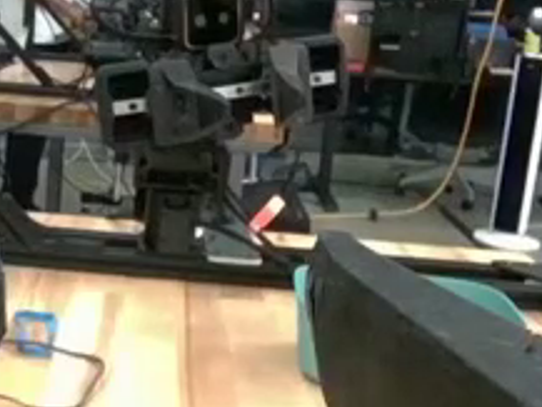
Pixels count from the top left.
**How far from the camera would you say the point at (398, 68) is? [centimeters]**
383.4 cm.

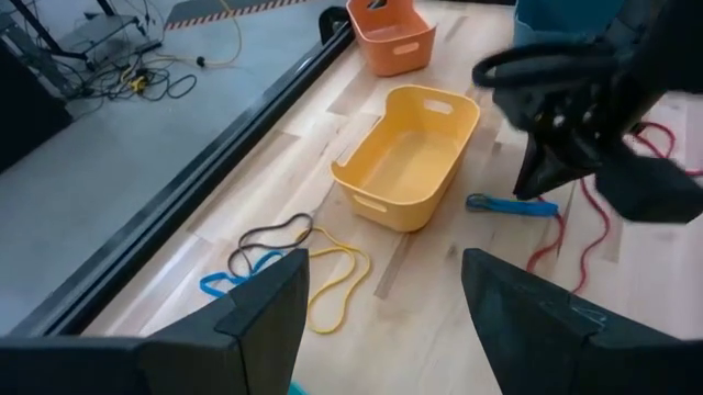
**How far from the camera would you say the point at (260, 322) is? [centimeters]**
6.7 cm.

